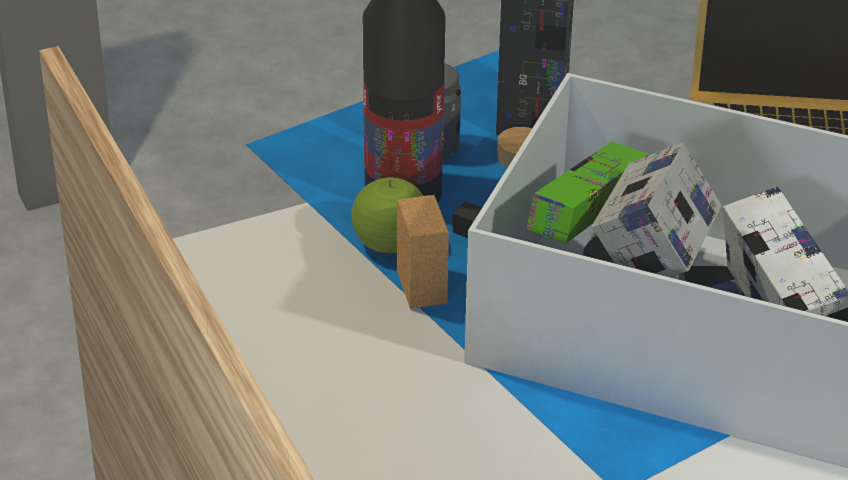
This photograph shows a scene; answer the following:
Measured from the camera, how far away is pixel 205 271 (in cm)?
210.3

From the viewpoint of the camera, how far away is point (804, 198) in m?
2.076

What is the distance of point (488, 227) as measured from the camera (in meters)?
1.932

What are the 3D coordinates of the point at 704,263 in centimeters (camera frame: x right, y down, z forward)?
(30.4, 2.5, 211.5)

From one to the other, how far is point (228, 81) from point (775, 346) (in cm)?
225.8

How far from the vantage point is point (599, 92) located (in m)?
2.097

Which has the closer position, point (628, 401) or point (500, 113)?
point (628, 401)

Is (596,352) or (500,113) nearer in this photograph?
(596,352)

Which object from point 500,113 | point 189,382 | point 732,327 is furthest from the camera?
point 500,113

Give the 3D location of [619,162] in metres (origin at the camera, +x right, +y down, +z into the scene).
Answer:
(0.201, -0.080, 2.013)

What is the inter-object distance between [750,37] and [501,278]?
0.579 meters

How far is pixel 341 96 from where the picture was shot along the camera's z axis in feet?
12.742

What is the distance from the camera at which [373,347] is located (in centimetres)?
200.7

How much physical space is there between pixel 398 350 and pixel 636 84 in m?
2.022

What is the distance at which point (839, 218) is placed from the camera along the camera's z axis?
2.073m

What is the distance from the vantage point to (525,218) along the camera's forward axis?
2063mm

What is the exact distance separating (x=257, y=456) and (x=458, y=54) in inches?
99.72
